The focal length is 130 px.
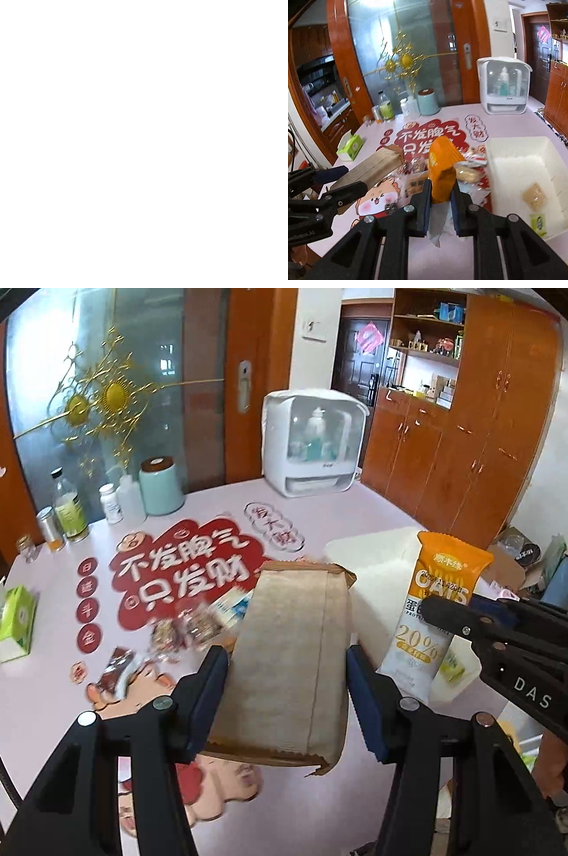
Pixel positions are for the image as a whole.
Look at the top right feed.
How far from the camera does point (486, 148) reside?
0.34 metres

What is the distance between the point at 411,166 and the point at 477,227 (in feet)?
1.34

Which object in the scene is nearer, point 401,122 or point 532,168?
point 532,168

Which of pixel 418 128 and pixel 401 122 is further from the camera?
pixel 401 122

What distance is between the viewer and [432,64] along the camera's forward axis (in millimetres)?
669

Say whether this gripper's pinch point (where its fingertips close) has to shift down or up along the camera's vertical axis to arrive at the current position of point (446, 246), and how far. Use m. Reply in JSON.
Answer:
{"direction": "down", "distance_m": 0.203}

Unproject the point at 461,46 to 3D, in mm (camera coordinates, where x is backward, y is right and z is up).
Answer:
(-569, 165, 511)

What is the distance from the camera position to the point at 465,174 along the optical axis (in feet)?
1.10

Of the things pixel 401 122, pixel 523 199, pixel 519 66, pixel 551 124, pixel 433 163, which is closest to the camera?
pixel 433 163

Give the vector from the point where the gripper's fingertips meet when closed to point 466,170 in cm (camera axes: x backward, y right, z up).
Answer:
(-21.4, 9.0, -3.9)

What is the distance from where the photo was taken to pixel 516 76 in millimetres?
463

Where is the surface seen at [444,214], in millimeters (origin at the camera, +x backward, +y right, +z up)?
(-105, 14, -67)

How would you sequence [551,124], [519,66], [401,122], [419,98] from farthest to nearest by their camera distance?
1. [551,124]
2. [401,122]
3. [419,98]
4. [519,66]

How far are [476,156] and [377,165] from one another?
0.918ft

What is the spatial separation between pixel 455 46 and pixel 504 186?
708mm

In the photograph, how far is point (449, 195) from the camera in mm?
96

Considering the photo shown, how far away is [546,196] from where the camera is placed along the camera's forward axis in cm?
23.4

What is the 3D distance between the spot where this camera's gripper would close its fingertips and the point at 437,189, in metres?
0.03

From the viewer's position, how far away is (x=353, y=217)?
328mm

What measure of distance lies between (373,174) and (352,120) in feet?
6.21

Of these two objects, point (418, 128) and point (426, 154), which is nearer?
point (426, 154)

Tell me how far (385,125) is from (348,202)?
0.70 meters

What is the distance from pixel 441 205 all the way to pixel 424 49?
0.76 m

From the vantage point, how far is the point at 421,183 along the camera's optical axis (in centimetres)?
34.4

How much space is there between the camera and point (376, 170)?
0.437 ft

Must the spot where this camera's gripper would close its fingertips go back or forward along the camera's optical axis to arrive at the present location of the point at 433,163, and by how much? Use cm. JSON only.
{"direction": "back", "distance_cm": 3.0}

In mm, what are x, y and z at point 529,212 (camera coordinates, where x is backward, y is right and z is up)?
(-227, 262, -187)
